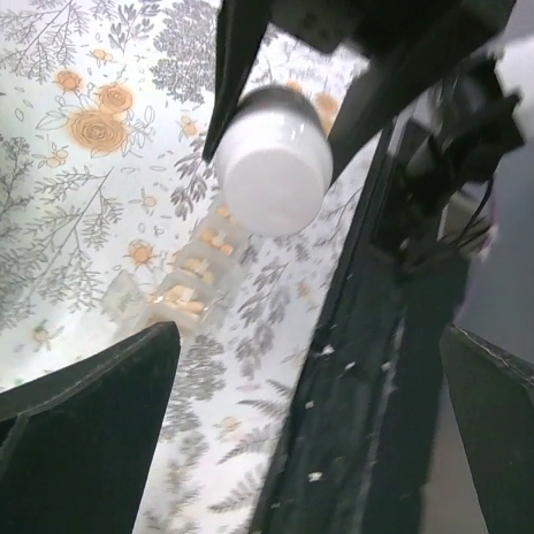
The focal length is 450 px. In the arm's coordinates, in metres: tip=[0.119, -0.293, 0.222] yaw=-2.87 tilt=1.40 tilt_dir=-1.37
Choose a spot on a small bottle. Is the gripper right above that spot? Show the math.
Small bottle: pixel (273, 155)
Spot straight below the gripper: (196, 435)
Gap right in the image ≈ -0.020 m, ignoring height (the point only appears right of the landing spot because of the viewpoint)
Gap up in the image ≈ 0.063 m
Image right, in the arm's axes = (cos(yaw), sin(yaw)) = (cos(-2.87), sin(-2.87)) = (-0.963, -0.268)
Image up, in the arm's axes = (-sin(yaw), cos(yaw)) = (0.268, -0.963)
Move = gap right × image right + gap up × image up = -0.020 × (-0.963, -0.268) + 0.063 × (0.268, -0.963) = (0.036, -0.055) m
New position = tip + move = (0.119, -0.293) + (0.036, -0.055) = (0.155, -0.348) m
Length of the move = √(0.036² + (-0.055)²) = 0.066 m
Lined up (within 0.02 m)? 0.066 ≥ 0.02, so no
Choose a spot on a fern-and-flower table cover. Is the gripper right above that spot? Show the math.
Fern-and-flower table cover: pixel (99, 85)
Spot straight below the gripper: (196, 435)
Gap right in the image ≈ -0.127 m
Gap up in the image ≈ 0.283 m
Image right, in the arm's axes = (cos(yaw), sin(yaw)) = (cos(-2.87), sin(-2.87)) = (-0.963, -0.268)
Image up, in the arm's axes = (-sin(yaw), cos(yaw)) = (0.268, -0.963)
Move = gap right × image right + gap up × image up = -0.127 × (-0.963, -0.268) + 0.283 × (0.268, -0.963) = (0.198, -0.238) m
New position = tip + move = (0.119, -0.293) + (0.198, -0.238) = (0.317, -0.531) m
Length of the move = √(0.198² + (-0.238)²) = 0.310 m
Lined up (within 0.02 m)? 0.310 ≥ 0.02, so no
